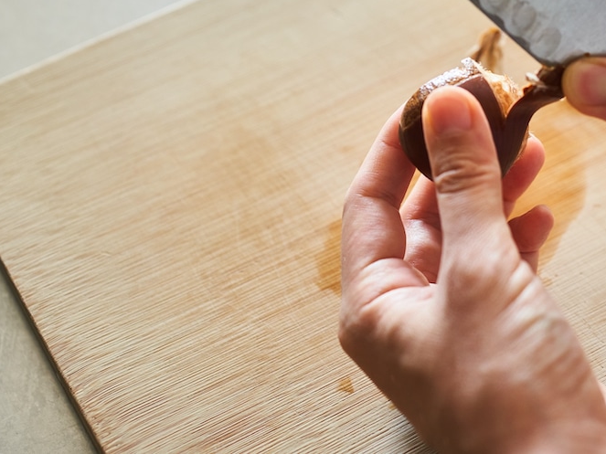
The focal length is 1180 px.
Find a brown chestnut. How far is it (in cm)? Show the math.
Pixel: (493, 102)
Edges: (398, 131), (561, 89)
Size in the image = √((561 - 398)² + (131 - 89)²) = 168 px
True size ≈ 5.2 cm
Depth = focal length · true size / size in the image = 1180 · 5.2 / 168 = 36.5 cm
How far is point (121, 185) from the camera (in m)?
0.426
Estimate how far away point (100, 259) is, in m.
0.410
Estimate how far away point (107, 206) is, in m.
0.421
